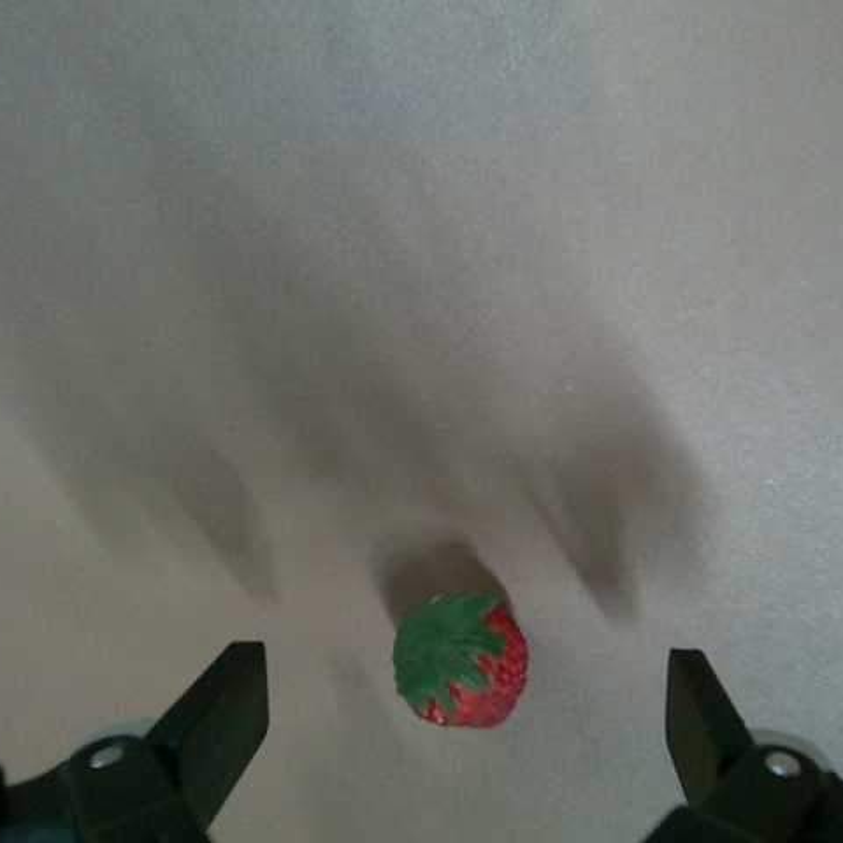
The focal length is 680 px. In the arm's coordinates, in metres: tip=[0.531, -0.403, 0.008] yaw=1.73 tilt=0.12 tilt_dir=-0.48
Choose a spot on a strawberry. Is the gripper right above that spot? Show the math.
Strawberry: at (461, 654)
Going straight down, the gripper lands at: (468, 686)
Error right in the image ~ -0.001 m
Error up in the image ~ 0.015 m
Image right, in the arm's axes = (cos(yaw), sin(yaw)) = (cos(1.73), sin(1.73)) = (-0.159, 0.987)
Image up, in the arm's axes = (-sin(yaw), cos(yaw)) = (-0.987, -0.159)
Move = error right * image right + error up * image up = -0.001 * (-0.159, 0.987) + 0.015 * (-0.987, -0.159) = (-0.015, -0.003) m
Goal = tip + move = (0.531, -0.403) + (-0.015, -0.003) = (0.516, -0.406) m
Length of the move = sqrt((-0.015)**2 + (-0.003)**2) = 0.015 m
Lined up (within 0.02 m)? 0.015 < 0.02, so yes
